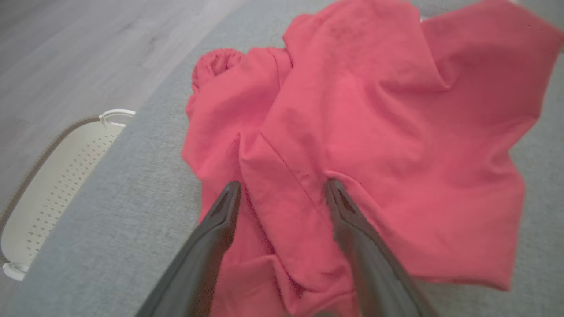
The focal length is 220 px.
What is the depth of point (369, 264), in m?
0.066
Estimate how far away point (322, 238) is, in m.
0.096
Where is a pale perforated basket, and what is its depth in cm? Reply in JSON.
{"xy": [53, 176], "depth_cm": 41.5}
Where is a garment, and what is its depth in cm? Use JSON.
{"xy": [374, 140], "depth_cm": 10.5}
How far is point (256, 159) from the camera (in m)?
0.096
